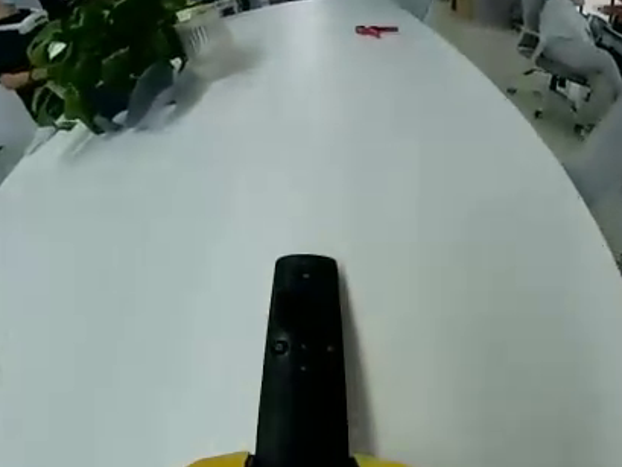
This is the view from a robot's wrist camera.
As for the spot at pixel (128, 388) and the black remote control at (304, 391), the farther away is the spot at pixel (128, 388).
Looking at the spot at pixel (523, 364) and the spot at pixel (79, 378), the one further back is the spot at pixel (79, 378).
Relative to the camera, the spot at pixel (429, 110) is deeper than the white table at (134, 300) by 4 inches.
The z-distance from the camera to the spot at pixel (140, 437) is 6 inches.
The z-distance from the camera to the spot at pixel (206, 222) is 10 inches.
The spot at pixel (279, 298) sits 6 inches from the camera.
